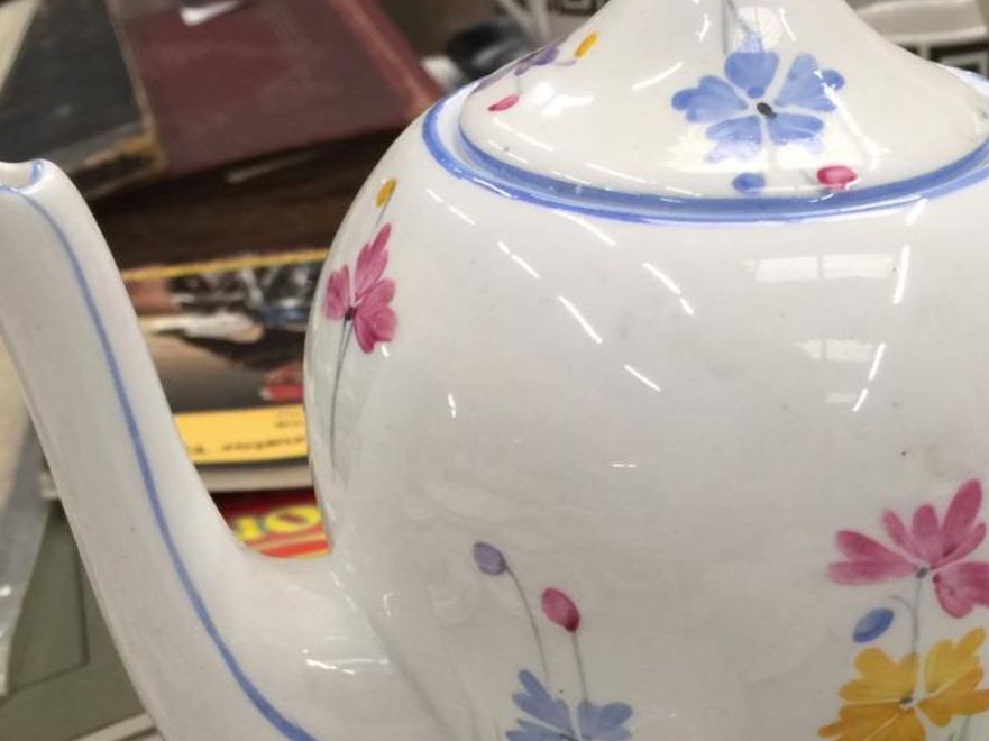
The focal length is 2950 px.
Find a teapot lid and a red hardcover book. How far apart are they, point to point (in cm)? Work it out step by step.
Teapot lid: at (722, 66), depth: about 47.3 cm
Red hardcover book: at (276, 74), depth: about 81.0 cm
Offset across the image: about 12.2 cm
Depth offset = 81.0 - 47.3 = 33.7 cm
Total distance = sqrt(offset across the image^2 + depth offset^2) = sqrt(12.2^2 + 33.7^2) = 35.8 cm
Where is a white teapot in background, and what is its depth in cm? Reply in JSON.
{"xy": [690, 514], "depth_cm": 45.4}
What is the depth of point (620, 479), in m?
0.455
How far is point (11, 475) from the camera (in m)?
0.643
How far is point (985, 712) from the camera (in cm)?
47.7
